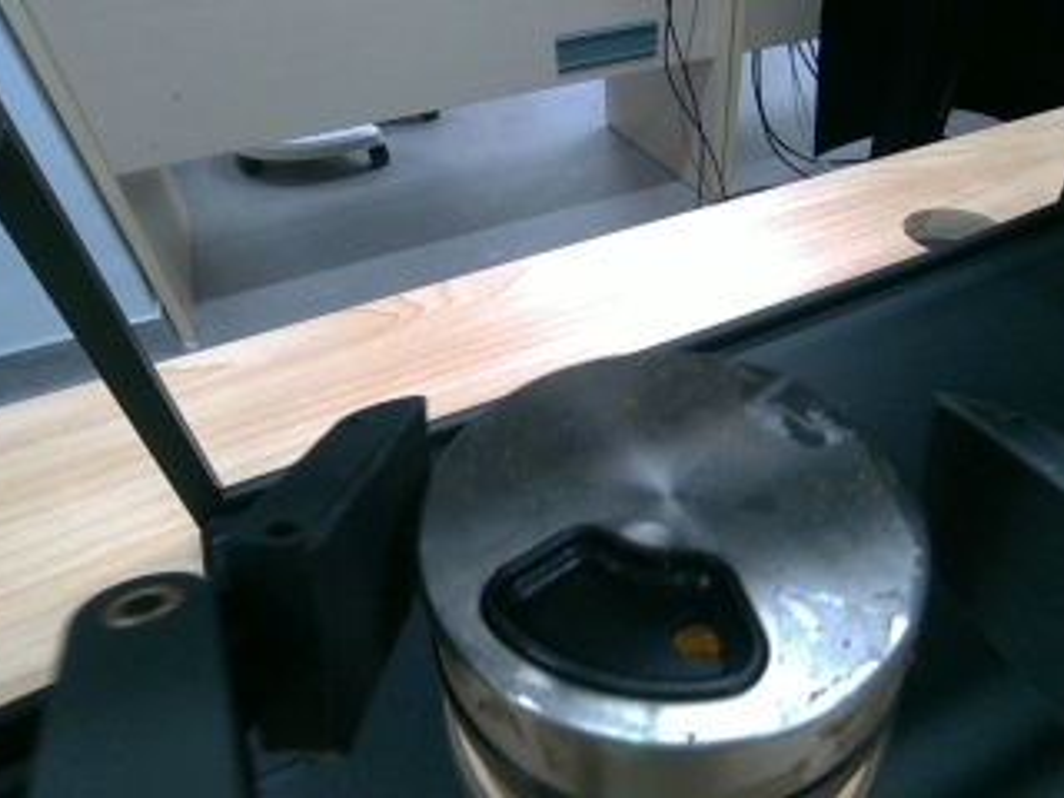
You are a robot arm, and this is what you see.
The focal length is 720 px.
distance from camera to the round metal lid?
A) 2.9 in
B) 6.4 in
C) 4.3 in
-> A)
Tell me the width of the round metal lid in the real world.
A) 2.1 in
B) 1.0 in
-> A)
